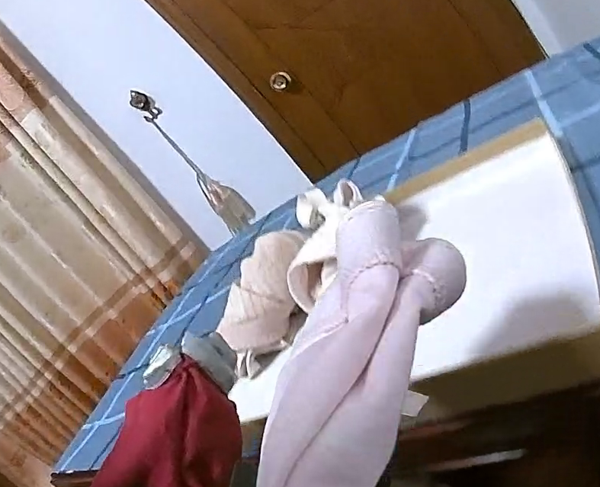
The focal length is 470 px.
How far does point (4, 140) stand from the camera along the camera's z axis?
1.406 meters

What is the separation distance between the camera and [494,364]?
0.176 meters

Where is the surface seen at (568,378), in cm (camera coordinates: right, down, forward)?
(11.1, 4.9, 16.6)

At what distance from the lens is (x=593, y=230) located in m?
0.238

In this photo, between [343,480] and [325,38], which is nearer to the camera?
[343,480]

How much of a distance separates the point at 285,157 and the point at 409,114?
0.419m

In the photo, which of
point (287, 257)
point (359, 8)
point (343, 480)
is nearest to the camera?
point (343, 480)

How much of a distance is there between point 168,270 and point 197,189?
11.56 inches

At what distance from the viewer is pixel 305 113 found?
1.469 meters

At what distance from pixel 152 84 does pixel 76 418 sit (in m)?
1.394

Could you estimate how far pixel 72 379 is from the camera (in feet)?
5.618

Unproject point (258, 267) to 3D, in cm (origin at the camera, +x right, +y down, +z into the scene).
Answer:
(-3.6, 2.1, 40.7)

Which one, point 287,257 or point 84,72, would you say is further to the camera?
point 84,72

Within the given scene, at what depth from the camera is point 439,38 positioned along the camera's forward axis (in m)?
1.313

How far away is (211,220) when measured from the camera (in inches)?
64.05

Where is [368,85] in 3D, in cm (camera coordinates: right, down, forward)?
(21.0, -49.8, 140.9)

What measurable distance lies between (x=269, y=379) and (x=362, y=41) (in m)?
1.262

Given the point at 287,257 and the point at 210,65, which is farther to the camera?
the point at 210,65

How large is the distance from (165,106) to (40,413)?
1.416 metres

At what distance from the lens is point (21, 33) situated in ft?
4.509

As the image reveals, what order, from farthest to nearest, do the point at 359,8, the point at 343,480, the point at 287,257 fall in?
the point at 359,8 > the point at 287,257 > the point at 343,480

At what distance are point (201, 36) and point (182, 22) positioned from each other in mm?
82

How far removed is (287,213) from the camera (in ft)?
2.604
